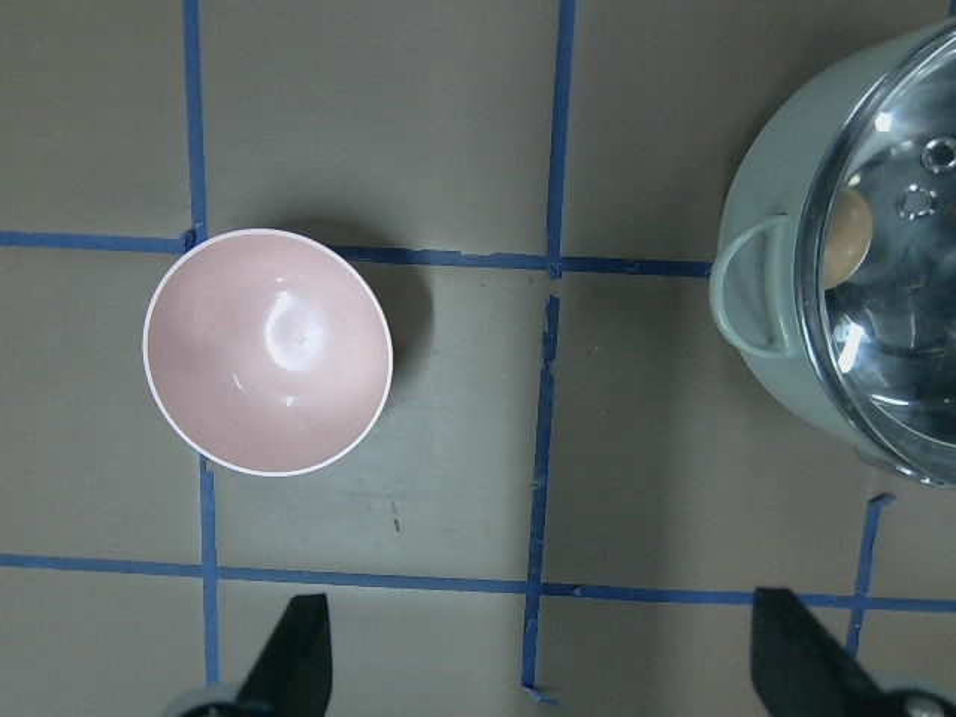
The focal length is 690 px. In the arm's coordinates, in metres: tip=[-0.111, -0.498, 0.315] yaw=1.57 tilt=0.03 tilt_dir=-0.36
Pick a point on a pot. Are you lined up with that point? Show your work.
Pot: pixel (882, 312)
Where the gripper would land: (509, 376)
Offset right in the image ≈ 0.230 m
Offset up in the image ≈ 0.043 m
Image right, in the arm's axes = (cos(yaw), sin(yaw)) = (cos(1.57), sin(1.57)) = (0.001, 1.000)
Image up, in the arm's axes = (-sin(yaw), cos(yaw)) = (-1.000, 0.001)
Move = offset right * image right + offset up * image up = 0.230 * (0.001, 1.000) + 0.043 * (-1.000, 0.001) = (-0.043, 0.230) m
Goal = tip + move = (-0.111, -0.498) + (-0.043, 0.230) = (-0.154, -0.268) m
Distance to move = sqrt((-0.043)^2 + 0.230^2) = 0.234 m
Lined up (within 0.02 m)? 0.234 >= 0.02, so no
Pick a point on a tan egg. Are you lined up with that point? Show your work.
Tan egg: pixel (852, 223)
Where the gripper would land: (509, 376)
Offset right in the image ≈ 0.190 m
Offset up in the image ≈ 0.097 m
Image right, in the arm's axes = (cos(yaw), sin(yaw)) = (cos(1.57), sin(1.57)) = (0.001, 1.000)
Image up, in the arm's axes = (-sin(yaw), cos(yaw)) = (-1.000, 0.001)
Move = offset right * image right + offset up * image up = 0.190 * (0.001, 1.000) + 0.097 * (-1.000, 0.001) = (-0.097, 0.190) m
Goal = tip + move = (-0.111, -0.498) + (-0.097, 0.190) = (-0.208, -0.308) m
Distance to move = sqrt((-0.097)^2 + 0.190^2) = 0.213 m
Lined up (within 0.02 m)? 0.213 >= 0.02, so no
